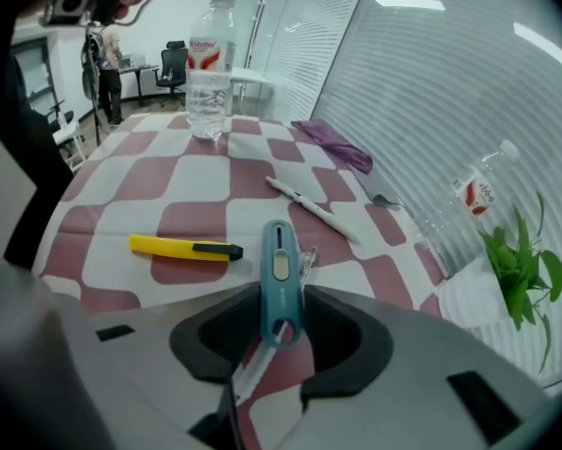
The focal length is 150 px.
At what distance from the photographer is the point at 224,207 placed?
0.505 feet

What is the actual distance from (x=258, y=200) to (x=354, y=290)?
0.144m

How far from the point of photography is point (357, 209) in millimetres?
219

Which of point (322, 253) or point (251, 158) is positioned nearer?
point (322, 253)

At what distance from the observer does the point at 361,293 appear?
5.51 inches

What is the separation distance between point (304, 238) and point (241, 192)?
0.091 metres

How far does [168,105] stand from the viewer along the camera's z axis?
6.224ft

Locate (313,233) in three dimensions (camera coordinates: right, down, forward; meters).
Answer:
(0.037, 0.010, 0.168)

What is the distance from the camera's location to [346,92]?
385 mm

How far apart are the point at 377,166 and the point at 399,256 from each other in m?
0.288

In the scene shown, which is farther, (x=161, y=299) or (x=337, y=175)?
(x=337, y=175)

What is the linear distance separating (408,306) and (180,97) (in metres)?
4.128

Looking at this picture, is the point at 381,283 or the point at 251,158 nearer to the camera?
the point at 381,283

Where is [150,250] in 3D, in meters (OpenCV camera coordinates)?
(-0.107, 0.023, 0.102)

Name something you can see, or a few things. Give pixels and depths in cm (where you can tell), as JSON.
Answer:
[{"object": "potted plant", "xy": [524, 259]}, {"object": "clear pen", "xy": [307, 261]}, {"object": "purple cloth", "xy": [335, 143], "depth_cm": 30.1}, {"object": "yellow cutter", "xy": [181, 249], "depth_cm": 10.8}, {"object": "white pen", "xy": [310, 207], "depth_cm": 18.1}, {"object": "teal utility knife", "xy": [281, 259], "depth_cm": 12.3}]

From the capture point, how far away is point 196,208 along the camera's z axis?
5.62 inches

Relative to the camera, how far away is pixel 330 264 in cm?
15.1

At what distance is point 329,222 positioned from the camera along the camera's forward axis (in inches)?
6.93
